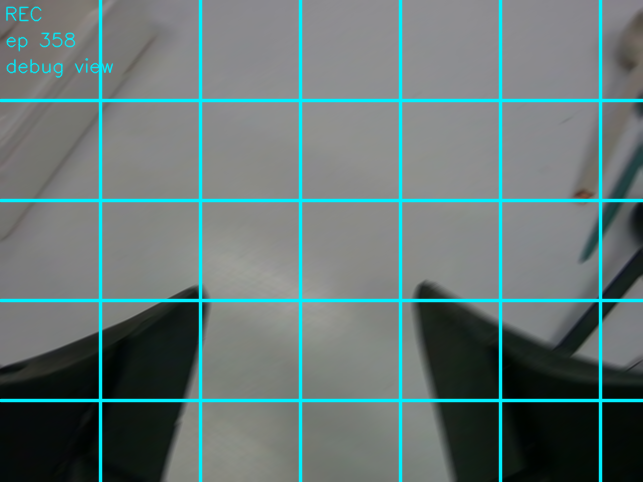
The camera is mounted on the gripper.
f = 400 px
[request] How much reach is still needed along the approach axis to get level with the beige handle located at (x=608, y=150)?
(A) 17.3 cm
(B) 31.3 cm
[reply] A
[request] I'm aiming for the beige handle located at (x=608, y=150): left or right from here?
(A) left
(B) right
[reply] B
